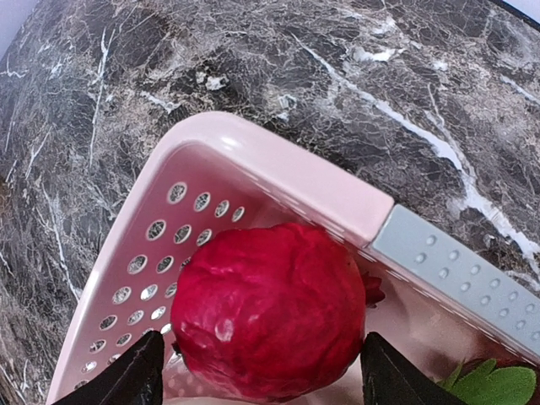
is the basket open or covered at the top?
it's open at the top, with no lid on it.
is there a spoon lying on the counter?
no, there's no spoon in view.
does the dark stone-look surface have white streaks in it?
yes, white veins run across it.
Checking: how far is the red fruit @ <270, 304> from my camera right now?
Depth: 7.6 cm.
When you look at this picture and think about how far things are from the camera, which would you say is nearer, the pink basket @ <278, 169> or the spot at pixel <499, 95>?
Should be the pink basket @ <278, 169>.
